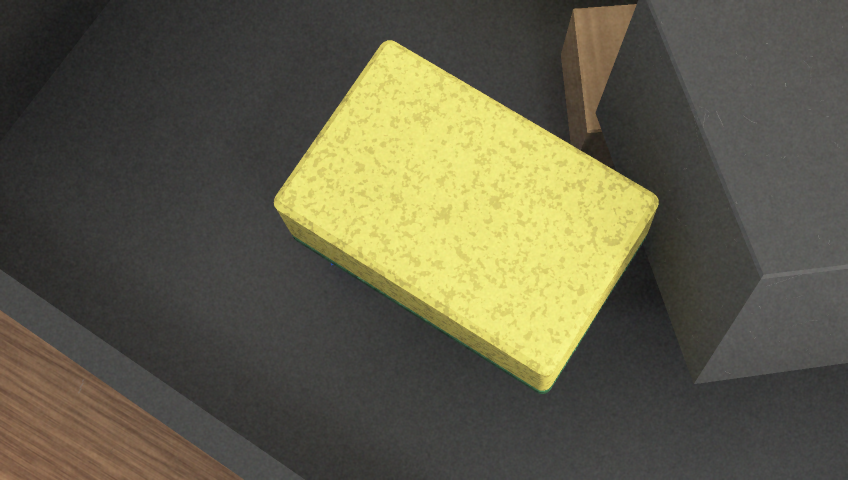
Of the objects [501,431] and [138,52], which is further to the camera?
[138,52]

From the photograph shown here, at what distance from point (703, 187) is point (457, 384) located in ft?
0.452

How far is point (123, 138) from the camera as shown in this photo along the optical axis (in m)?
0.495

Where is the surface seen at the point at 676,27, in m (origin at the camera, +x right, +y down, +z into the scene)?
(0.072, -0.061, 0.390)

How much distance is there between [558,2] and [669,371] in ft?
0.469

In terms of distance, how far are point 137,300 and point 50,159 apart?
62 millimetres

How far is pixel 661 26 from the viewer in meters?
0.389

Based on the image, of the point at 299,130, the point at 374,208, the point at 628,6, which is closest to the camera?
the point at 374,208

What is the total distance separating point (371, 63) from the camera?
394 millimetres

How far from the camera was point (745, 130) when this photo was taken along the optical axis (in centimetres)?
37.2

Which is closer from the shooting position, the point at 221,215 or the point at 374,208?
the point at 374,208

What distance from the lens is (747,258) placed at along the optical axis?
35.1cm

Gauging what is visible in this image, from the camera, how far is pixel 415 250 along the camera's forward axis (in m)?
0.378

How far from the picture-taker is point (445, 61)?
0.502 m

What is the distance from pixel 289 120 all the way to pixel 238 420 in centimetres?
11.0

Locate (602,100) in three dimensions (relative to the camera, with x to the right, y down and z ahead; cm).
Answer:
(5.7, -4.5, 43.7)

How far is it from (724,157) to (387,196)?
0.093 metres

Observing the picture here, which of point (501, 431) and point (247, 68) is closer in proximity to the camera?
point (501, 431)

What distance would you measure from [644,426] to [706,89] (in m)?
0.142

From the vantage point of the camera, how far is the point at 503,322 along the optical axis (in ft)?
1.218

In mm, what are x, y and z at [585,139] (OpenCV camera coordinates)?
(54, -34, 458)

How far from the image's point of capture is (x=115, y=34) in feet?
1.656

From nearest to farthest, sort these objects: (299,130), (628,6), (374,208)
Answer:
(374,208) → (628,6) → (299,130)
